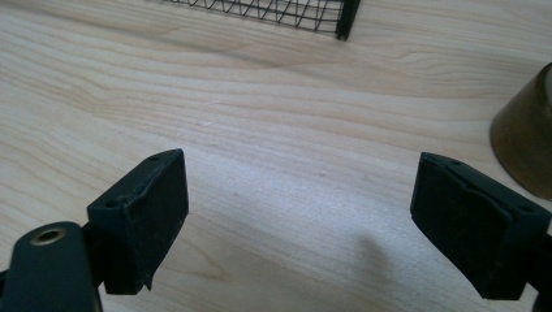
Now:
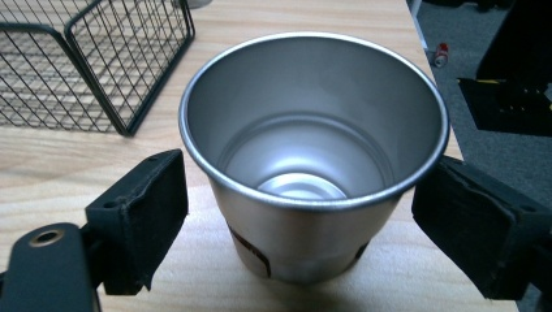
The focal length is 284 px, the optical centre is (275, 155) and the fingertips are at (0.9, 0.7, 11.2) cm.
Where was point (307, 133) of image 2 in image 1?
out of view
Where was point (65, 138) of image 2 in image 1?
[273, 31]
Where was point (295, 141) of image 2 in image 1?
out of view
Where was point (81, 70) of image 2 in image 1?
out of view
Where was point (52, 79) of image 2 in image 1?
out of view
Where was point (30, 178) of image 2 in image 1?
[252, 64]
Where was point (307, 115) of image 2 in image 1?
out of view
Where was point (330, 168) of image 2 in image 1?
out of view
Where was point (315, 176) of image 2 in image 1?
out of view
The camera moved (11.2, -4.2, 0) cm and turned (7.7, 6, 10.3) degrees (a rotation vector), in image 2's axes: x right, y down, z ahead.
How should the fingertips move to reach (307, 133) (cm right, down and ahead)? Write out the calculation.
Match in image 1: out of view, so can't triangulate
Depth by eye ≈ 12.4 cm
Right of the camera = (x - centre x) × depth / focal length = (307 - 275) × 12.4 / 284 = 1.4 cm
Down from the camera = (y - centre y) × depth / focal length = (133 - 155) × 12.4 / 284 = -1.0 cm
Offset = (right, down, depth) - fingertips = (1.4, -1.0, 12.4) - (0.9, 0.7, 11.2) = (0.5, -1.7, 1.2) cm
Between the fingers? no
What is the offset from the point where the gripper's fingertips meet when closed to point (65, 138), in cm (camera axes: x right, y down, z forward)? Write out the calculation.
Match in image 1: (273, 31)
Lens distortion: small
Without the rotation = (273, 31) rotated by (-7.7, -6, -10.3) degrees = (226, 78)
Parallax in x = 226 - 65 = 161 px
Pixels from centre = 226 - 275 = -49 px
Depth = (focal length × move right - pixels from centre × move ahead) / parallax = (284 × 11.2 - (-49) × 0) / 161 = (3180.8 - 0) / 161 = 3180.8 / 161 = 19.8 cm
Right of the camera ≈ -14.8 cm
Down from the camera ≈ -1.2 cm
Offset = (right, down, depth) - fingertips = (-14.8, -1.2, 19.8) - (0.9, 0.7, 11.2) = (-15.7, -1.9, 8.6) cm
Between the fingers? no
